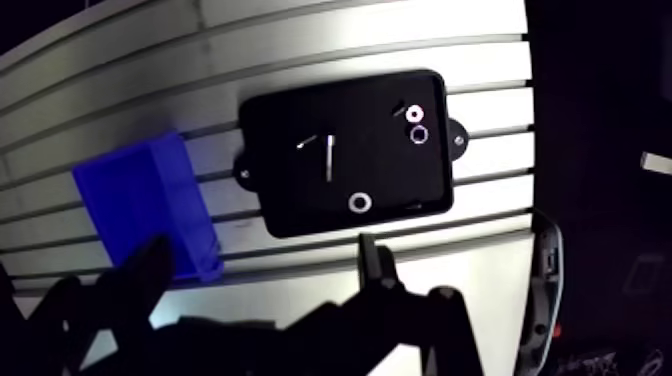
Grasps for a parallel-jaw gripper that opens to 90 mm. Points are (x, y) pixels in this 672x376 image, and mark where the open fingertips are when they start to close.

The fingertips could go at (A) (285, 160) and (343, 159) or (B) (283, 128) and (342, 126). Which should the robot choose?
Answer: A

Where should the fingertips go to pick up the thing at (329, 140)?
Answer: [[284, 153], [344, 159]]

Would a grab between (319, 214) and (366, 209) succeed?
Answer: No

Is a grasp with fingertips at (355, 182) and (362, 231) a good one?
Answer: Yes

